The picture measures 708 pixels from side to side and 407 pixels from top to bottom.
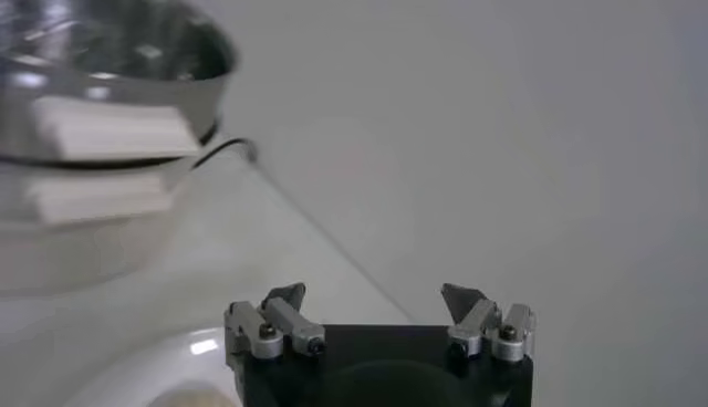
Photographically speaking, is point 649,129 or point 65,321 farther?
point 649,129

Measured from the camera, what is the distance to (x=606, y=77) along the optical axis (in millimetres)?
347

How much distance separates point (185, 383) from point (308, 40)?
44.0cm

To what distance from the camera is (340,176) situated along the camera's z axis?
1.790ft

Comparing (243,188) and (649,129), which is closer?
(649,129)

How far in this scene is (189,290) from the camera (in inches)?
14.63

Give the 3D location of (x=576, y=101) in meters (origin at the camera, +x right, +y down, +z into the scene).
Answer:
(0.223, -0.106, 0.365)

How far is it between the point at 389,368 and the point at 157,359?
9.69 inches

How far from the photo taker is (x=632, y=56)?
0.333m

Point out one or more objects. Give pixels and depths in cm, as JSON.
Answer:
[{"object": "steamer", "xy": [100, 122], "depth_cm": 20.2}]

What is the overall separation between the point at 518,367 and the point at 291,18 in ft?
1.707

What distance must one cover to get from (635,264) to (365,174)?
13.11 inches

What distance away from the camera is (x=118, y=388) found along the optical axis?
268mm

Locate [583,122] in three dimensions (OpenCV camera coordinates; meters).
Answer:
(0.229, -0.084, 0.366)

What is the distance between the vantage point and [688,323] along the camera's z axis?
0.343m

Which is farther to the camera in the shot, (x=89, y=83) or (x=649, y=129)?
(x=649, y=129)

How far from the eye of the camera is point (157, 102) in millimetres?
232

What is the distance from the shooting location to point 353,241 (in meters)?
0.562
